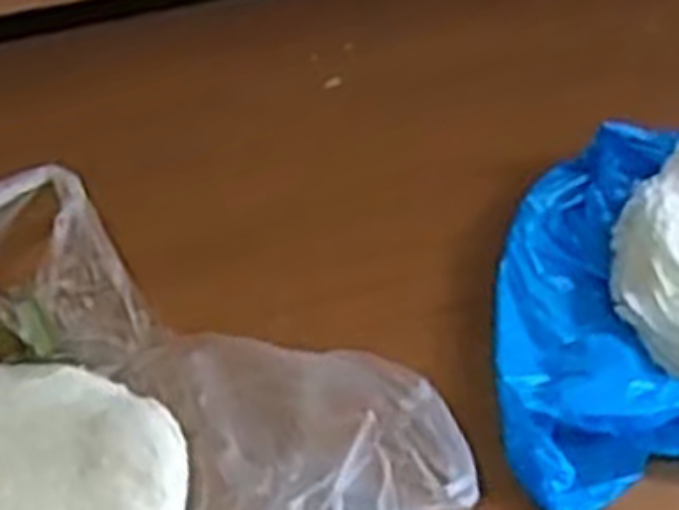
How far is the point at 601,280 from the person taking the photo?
2.209 feet

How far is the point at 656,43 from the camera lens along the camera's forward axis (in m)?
0.87

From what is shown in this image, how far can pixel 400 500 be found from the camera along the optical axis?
1.756 feet

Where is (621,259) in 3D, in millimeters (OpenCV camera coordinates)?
(136, 2, 668)

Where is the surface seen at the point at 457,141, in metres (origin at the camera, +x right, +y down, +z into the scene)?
(0.068, -0.064, 0.797)

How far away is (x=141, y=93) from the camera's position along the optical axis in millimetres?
866

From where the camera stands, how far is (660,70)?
847 mm

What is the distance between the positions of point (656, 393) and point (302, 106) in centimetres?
33.6

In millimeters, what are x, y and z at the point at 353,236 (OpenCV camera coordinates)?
(8, -9, 732)

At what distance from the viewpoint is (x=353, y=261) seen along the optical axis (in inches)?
28.06

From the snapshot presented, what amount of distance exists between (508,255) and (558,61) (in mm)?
216

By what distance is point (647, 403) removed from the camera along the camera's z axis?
57.9cm

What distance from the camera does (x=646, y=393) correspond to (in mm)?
583

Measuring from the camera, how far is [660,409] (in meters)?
0.58
